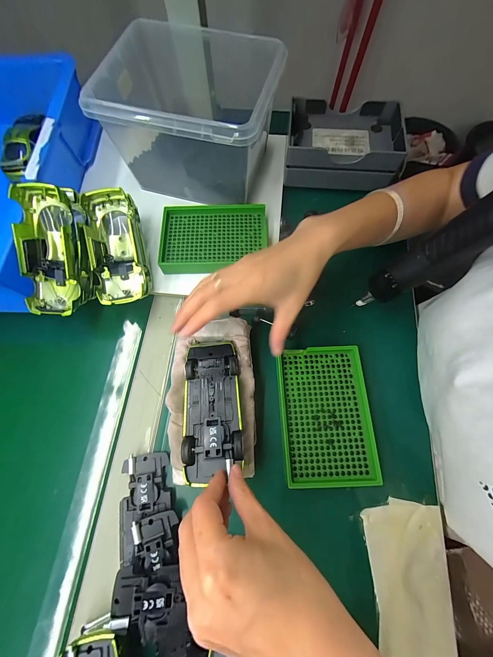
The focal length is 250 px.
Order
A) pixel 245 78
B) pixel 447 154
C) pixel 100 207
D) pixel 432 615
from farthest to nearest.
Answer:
pixel 447 154 → pixel 245 78 → pixel 100 207 → pixel 432 615

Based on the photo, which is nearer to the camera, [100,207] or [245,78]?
[100,207]

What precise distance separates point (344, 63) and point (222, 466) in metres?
1.019

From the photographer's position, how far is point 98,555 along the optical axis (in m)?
0.238

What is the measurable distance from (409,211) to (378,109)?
20.1 cm

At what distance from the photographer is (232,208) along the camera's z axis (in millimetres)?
337

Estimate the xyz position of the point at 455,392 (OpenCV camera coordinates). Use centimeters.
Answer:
(16.9, 5.2, 20.1)

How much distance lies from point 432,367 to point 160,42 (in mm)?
496

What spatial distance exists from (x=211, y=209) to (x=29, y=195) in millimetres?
197

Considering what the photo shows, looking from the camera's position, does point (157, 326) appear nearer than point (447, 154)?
Yes

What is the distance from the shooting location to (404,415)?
0.293m

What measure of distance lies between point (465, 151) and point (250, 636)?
1305 millimetres

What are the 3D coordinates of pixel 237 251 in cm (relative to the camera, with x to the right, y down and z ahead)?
(-1.1, -10.1, 32.4)

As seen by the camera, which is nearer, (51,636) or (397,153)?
(51,636)

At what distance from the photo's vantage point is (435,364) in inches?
9.08

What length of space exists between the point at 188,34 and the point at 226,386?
1.399 ft

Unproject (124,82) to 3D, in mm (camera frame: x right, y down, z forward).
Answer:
(-154, -310, 314)

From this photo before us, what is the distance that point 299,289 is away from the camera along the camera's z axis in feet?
0.724

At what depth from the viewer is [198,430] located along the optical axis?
223 mm

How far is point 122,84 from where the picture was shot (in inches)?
12.22

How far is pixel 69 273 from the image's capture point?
269mm

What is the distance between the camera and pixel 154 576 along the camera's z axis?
8.35 inches

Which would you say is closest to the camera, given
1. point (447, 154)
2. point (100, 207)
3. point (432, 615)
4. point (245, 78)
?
point (432, 615)
